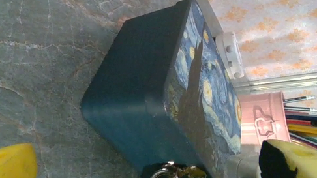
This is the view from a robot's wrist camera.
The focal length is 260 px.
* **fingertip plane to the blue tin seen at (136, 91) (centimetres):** 6.8
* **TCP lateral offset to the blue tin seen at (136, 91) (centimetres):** left by 0.8
